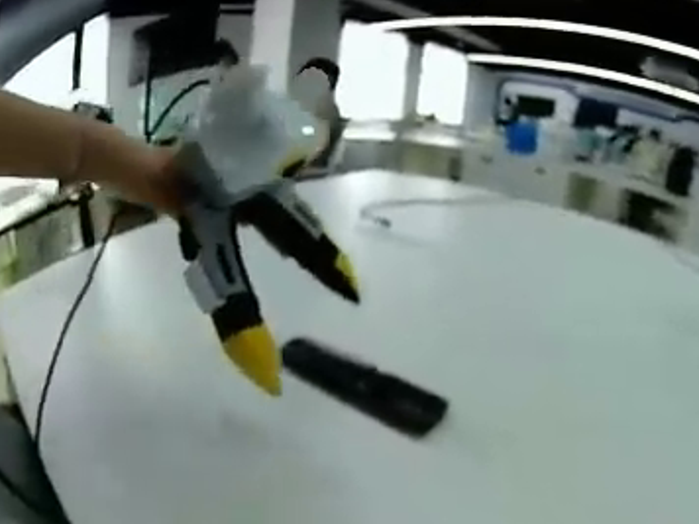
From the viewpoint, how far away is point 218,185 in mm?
244

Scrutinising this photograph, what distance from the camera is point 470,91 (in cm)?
492.1

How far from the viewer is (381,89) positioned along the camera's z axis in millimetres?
4501

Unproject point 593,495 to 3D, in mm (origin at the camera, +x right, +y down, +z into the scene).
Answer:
(153, 144, 198)

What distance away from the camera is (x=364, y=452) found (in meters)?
0.252

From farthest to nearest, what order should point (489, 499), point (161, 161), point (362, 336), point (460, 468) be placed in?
point (362, 336), point (161, 161), point (460, 468), point (489, 499)

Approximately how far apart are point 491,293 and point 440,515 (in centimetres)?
32.3

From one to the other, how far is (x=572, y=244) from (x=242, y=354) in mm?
653

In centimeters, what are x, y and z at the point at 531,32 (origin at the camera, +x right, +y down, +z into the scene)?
(194.2, -299.5, 424.2)

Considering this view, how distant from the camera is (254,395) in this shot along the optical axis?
31.2 cm

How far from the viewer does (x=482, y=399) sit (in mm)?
297

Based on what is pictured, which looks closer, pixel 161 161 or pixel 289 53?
pixel 161 161

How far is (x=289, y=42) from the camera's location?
10.092 feet

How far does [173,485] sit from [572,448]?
27.8 cm

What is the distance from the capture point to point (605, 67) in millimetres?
3842

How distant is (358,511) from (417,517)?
0.035 meters

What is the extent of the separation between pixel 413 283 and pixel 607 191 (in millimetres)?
2945

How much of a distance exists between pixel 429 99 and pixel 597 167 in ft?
10.000

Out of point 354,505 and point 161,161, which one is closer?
point 354,505

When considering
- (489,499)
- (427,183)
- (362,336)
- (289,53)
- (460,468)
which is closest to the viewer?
(489,499)

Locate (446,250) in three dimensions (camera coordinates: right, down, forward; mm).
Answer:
(144, -19, 616)

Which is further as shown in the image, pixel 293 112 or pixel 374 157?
pixel 374 157

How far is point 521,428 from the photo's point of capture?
0.863 ft
